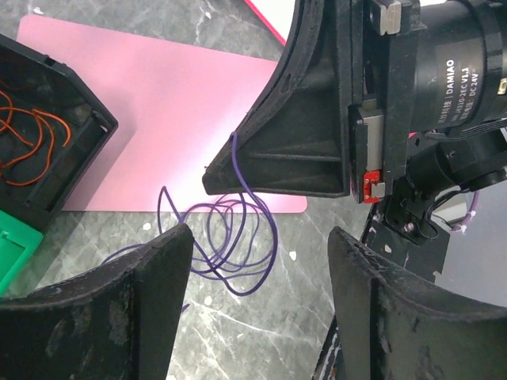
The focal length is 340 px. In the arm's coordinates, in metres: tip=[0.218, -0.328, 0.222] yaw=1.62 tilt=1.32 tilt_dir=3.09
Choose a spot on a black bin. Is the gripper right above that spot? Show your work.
Black bin: pixel (42, 86)
Going straight down, the gripper lands at: (185, 290)
Error right in the picture ≈ -0.150 m
Error up in the picture ≈ 0.159 m
Picture right, in the arm's axes = (cos(yaw), sin(yaw)) = (cos(1.62), sin(1.62)) = (-0.049, 0.999)
Picture up, in the arm's axes = (-sin(yaw), cos(yaw)) = (-0.999, -0.049)
Move = error right · picture right + error up · picture up = -0.150 · (-0.049, 0.999) + 0.159 · (-0.999, -0.049) = (-0.151, -0.158) m
Target = tip + move = (0.218, -0.328) + (-0.151, -0.158) = (0.067, -0.486) m
Length of the move = √((-0.151)² + (-0.158)²) = 0.219 m
Lined up (within 0.02 m)? 0.219 ≥ 0.02, so no
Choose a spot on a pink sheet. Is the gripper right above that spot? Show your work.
Pink sheet: pixel (179, 90)
Going straight down, the gripper lands at: (185, 290)
Error right in the picture ≈ -0.034 m
Error up in the picture ≈ 0.224 m
Picture right, in the arm's axes = (cos(yaw), sin(yaw)) = (cos(1.62), sin(1.62)) = (-0.049, 0.999)
Picture up, in the arm's axes = (-sin(yaw), cos(yaw)) = (-0.999, -0.049)
Move = error right · picture right + error up · picture up = -0.034 · (-0.049, 0.999) + 0.224 · (-0.999, -0.049) = (-0.222, -0.045) m
Target = tip + move = (0.218, -0.328) + (-0.222, -0.045) = (-0.004, -0.373) m
Length of the move = √((-0.222)² + (-0.045)²) = 0.227 m
Lined up (within 0.02 m)? 0.227 ≥ 0.02, so no
